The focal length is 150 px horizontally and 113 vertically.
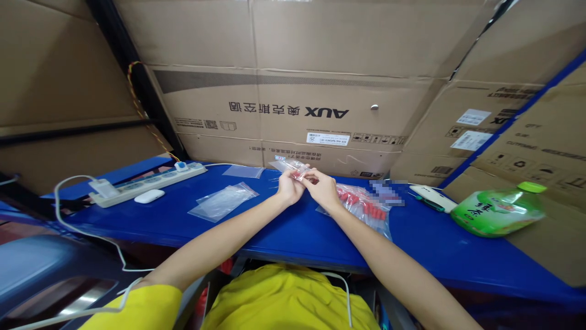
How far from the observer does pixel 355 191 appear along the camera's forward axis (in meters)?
0.463

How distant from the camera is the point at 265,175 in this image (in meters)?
0.598

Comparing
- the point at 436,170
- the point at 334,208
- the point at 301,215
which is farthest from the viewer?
the point at 436,170

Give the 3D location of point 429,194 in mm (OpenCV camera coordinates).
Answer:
(507, 139, 559)

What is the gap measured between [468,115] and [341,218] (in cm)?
55.2

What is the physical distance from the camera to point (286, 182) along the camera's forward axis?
38.5 cm

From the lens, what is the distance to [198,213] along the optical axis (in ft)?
1.282

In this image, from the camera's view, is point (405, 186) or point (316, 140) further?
point (405, 186)

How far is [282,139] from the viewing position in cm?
54.2

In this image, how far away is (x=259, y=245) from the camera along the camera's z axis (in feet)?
1.059

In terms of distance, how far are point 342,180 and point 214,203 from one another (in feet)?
1.586

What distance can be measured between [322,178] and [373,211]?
0.201 metres

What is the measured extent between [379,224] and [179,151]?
0.834 m

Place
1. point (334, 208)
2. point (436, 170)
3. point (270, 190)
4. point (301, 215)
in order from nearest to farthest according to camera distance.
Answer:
point (334, 208) → point (301, 215) → point (270, 190) → point (436, 170)

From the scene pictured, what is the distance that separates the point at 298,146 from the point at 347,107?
0.228m

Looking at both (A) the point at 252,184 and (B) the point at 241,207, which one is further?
(A) the point at 252,184

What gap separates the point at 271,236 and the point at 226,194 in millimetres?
231

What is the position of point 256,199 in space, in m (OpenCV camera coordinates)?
(-0.129, 0.138, 0.459)

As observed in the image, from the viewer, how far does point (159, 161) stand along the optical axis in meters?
0.594

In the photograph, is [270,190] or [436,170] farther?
[436,170]

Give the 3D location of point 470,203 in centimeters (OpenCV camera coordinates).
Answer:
(46.8, 13.2, 39.3)

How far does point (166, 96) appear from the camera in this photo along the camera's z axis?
1.619 ft

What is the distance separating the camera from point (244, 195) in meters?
0.464
